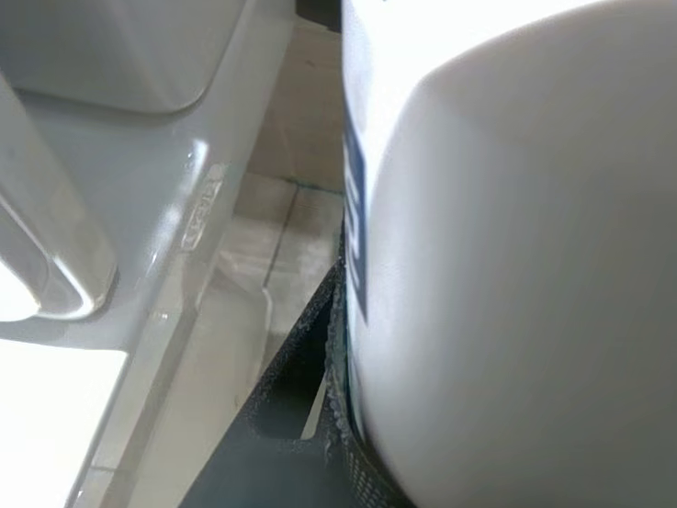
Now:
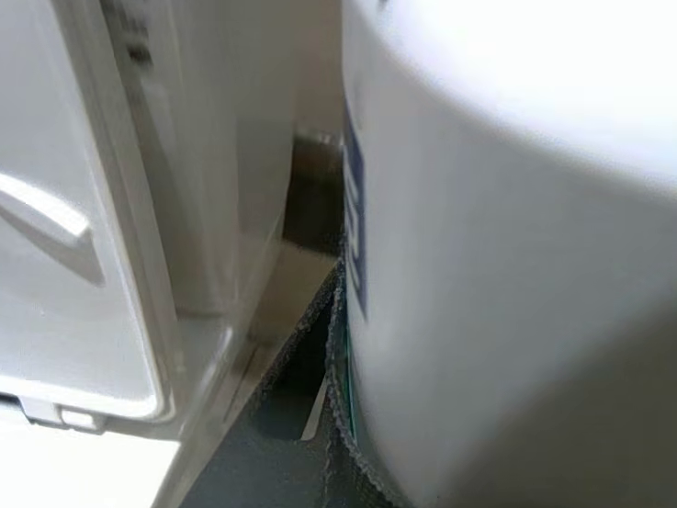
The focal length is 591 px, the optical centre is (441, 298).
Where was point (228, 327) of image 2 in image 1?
[196, 140]
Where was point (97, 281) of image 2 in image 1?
out of view
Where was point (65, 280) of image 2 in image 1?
out of view
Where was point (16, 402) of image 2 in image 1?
out of view
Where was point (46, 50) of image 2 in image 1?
out of view
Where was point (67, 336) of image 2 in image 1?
out of view
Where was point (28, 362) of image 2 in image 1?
out of view
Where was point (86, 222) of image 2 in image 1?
out of view
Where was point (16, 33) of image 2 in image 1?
out of view
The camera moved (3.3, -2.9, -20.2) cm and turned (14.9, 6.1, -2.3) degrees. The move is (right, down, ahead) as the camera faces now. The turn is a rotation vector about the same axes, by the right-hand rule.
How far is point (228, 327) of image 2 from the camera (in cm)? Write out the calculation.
Match in image 1: (196, 140)
Lens distortion: small
With the camera's turn undone = (196, 140) rotated by (-14.9, -6.1, 2.3) degrees = (133, 283)
Parallax in x = 133 - 228 = -95 px
Pixels from centre = 133 - 441 = -308 px
Depth = (focal length * move right - pixels from centre * move ahead) / parallax = (591 * 3.3 - (-308) * (-20.2)) / (-95) = (1950.3 - 6221.6) / (-95) = -4271.3 / (-95) = 45.0 cm
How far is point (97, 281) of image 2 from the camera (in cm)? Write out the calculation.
Match in image 1: out of view, so can't triangulate
Depth: about 27.7 cm
